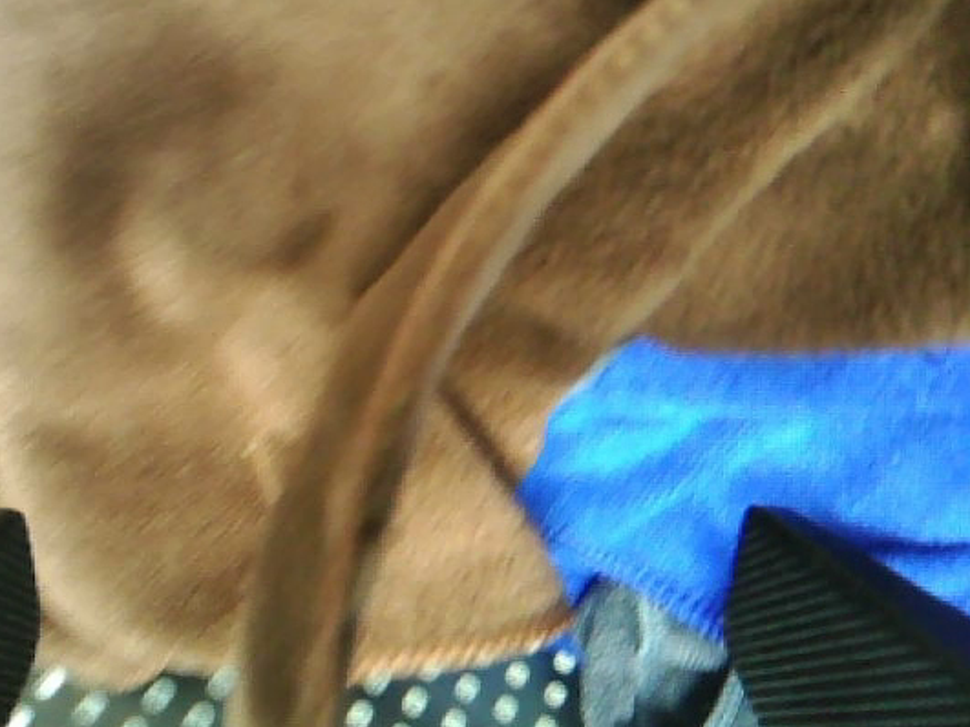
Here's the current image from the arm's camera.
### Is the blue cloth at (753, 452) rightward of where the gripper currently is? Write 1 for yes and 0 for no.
1

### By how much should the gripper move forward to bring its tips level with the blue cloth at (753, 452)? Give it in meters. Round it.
0.05 m

